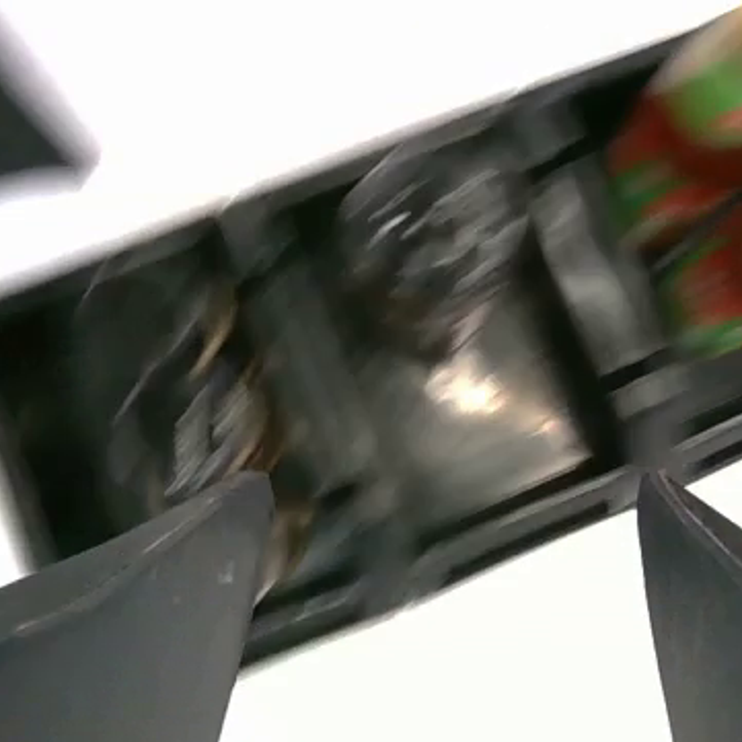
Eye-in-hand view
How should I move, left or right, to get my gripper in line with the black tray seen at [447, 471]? Left.
